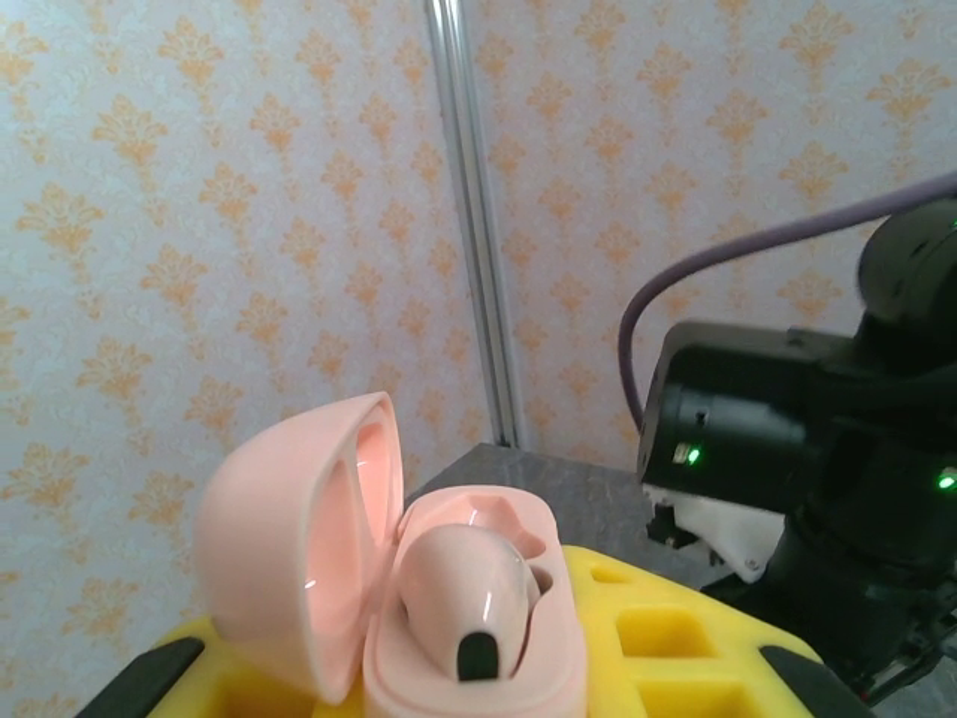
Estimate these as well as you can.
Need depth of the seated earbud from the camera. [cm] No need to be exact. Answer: Approx. 6 centimeters.
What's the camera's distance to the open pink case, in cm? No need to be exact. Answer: Approx. 5 centimeters.
